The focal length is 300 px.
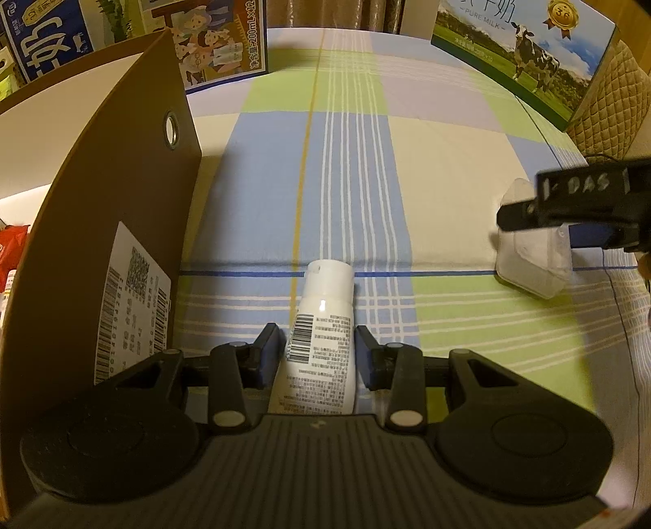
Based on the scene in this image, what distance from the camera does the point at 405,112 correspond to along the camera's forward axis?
0.279 meters

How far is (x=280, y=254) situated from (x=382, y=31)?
4.289ft

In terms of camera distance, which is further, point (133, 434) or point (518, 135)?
point (518, 135)

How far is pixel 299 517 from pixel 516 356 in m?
0.182

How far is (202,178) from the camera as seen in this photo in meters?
0.223

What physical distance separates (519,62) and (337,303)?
0.440 metres

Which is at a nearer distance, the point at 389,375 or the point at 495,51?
the point at 389,375

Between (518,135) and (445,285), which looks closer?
(445,285)

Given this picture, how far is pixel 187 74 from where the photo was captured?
0.879 ft

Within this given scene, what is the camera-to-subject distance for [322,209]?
21.0 centimetres

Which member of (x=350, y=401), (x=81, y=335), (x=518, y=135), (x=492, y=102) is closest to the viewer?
(x=81, y=335)

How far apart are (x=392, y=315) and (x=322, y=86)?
25.9 centimetres

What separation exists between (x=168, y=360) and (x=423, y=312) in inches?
5.64

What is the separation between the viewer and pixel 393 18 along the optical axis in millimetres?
960

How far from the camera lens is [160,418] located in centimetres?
5.5

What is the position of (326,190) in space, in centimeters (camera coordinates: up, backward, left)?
(4.9, -21.9, -0.6)

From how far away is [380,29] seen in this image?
997mm

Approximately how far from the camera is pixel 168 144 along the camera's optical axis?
0.157 m

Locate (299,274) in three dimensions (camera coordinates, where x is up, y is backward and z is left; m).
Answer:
(-0.010, -0.185, 0.011)

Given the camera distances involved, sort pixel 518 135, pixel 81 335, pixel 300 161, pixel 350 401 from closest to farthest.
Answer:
1. pixel 81 335
2. pixel 350 401
3. pixel 300 161
4. pixel 518 135

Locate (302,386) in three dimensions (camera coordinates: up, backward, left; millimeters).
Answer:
(-57, -126, 7)

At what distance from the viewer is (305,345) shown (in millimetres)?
136

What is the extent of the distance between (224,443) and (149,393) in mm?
26
